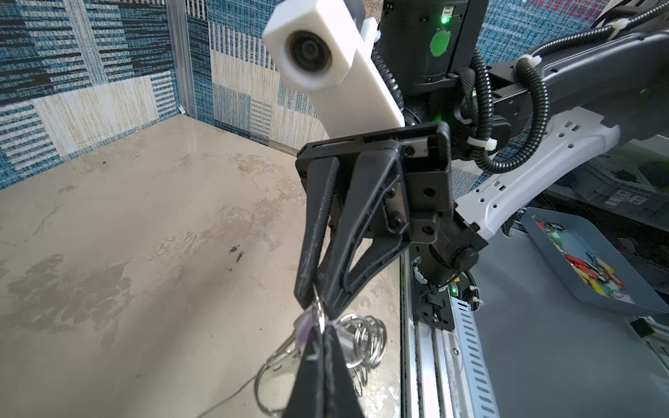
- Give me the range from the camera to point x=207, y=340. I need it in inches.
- That's 12 inches.
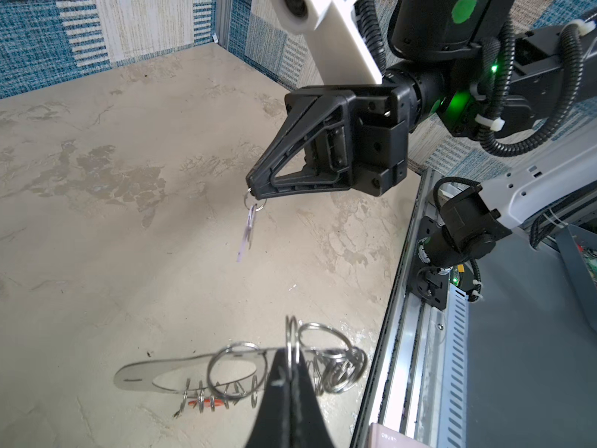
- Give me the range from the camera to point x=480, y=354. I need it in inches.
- That's 17 inches.
